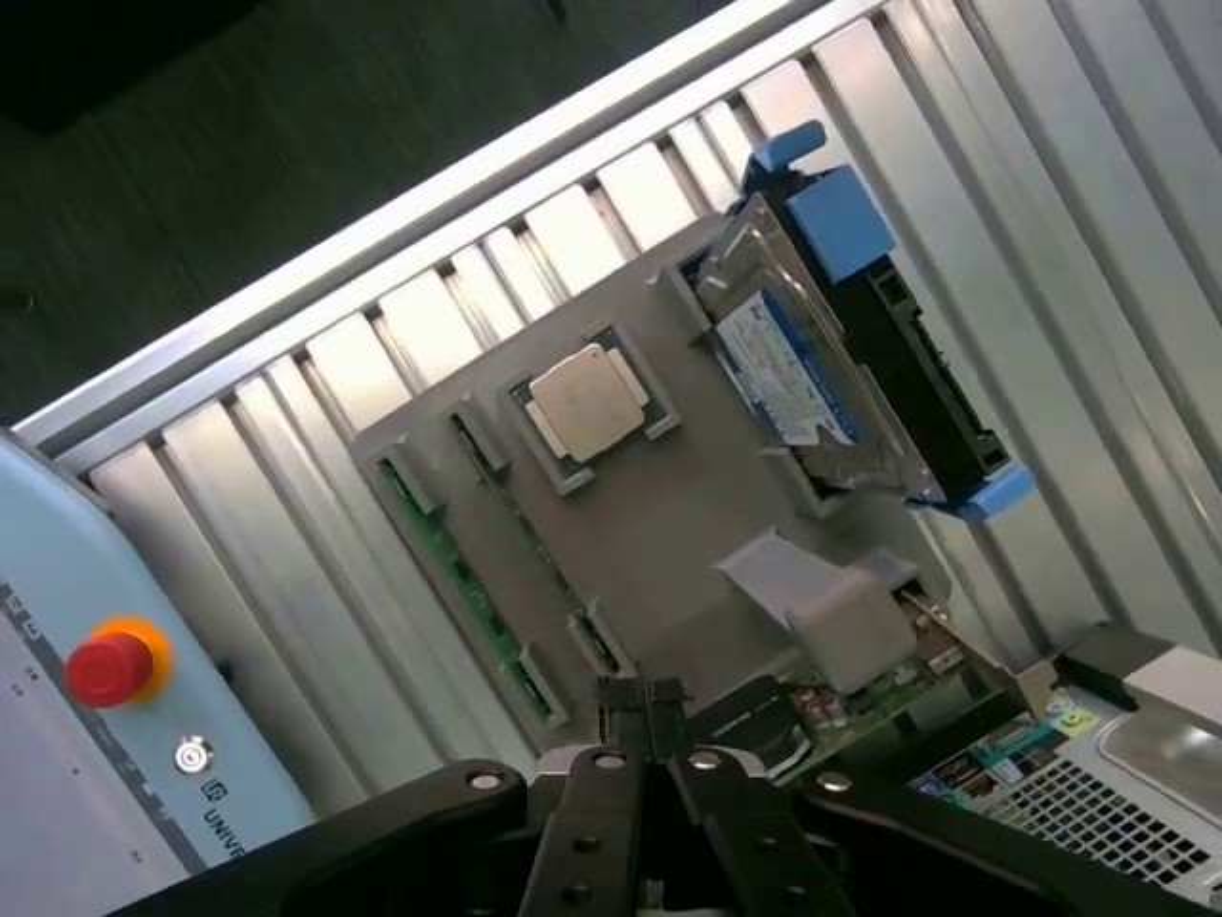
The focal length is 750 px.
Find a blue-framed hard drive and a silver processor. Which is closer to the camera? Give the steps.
Blue-framed hard drive: at (802, 365), depth: about 24.8 cm
Silver processor: at (589, 402), depth: about 33.7 cm
Compare the depths: 24.8 < 33.7
Closer to the camera: blue-framed hard drive
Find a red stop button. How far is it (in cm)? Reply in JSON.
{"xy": [107, 665], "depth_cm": 29.9}
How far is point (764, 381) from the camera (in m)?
0.30
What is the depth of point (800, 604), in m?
0.23
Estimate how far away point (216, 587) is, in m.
0.36
